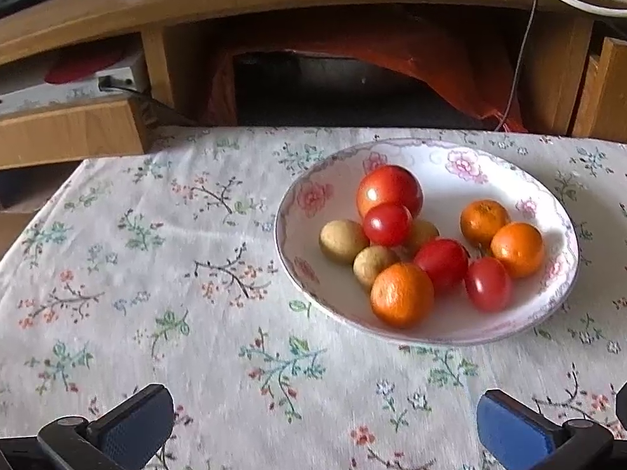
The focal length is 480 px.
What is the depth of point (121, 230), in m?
0.32
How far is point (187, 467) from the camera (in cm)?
20.8
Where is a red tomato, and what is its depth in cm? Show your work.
Position in the image: (391, 183)
Edges: (357, 192), (421, 190)
Apparent span = √((421 − 357)² + (192 − 190)²) = 64 px
Physical span ≈ 4.0 cm
Depth = focal length × physical span ÷ apparent span = 480 × 4.0 ÷ 64 = 30.0 cm
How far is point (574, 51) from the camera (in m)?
0.41
